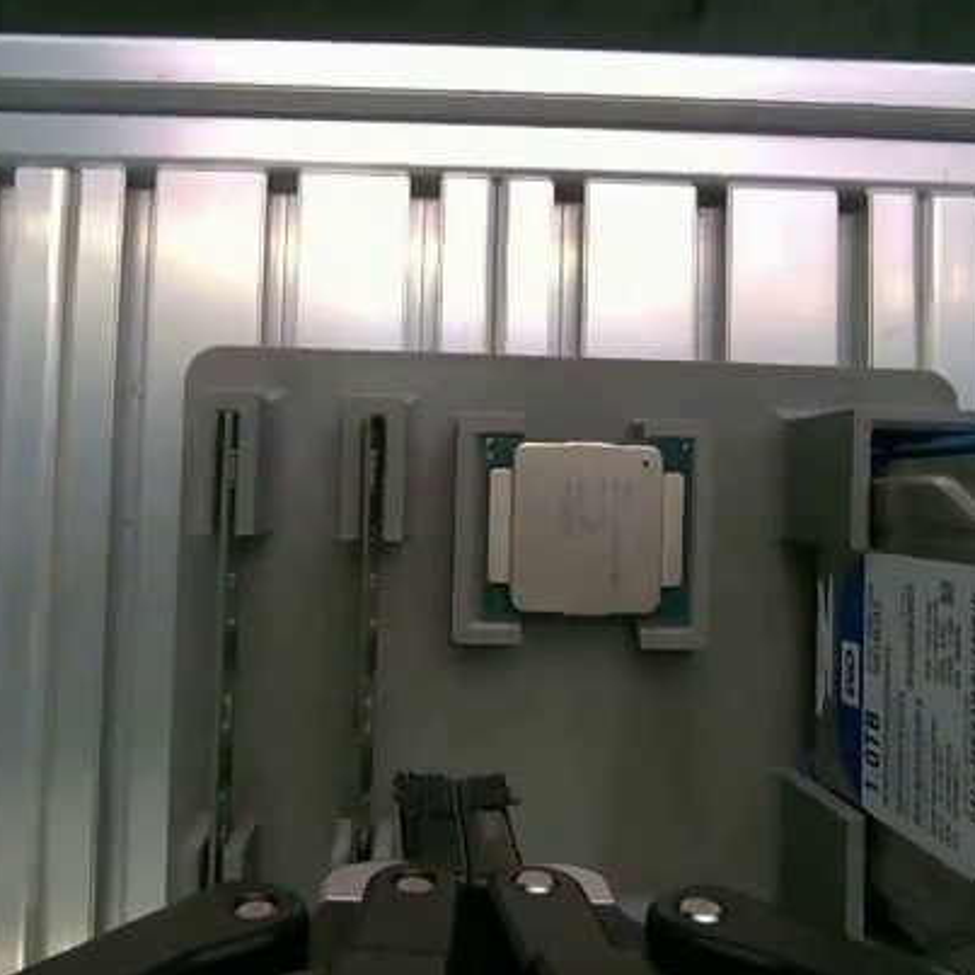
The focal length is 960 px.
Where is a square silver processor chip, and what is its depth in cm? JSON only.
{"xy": [584, 497], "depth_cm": 23.8}
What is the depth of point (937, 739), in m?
0.19
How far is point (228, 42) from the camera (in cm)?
26.9
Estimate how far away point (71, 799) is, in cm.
25.8
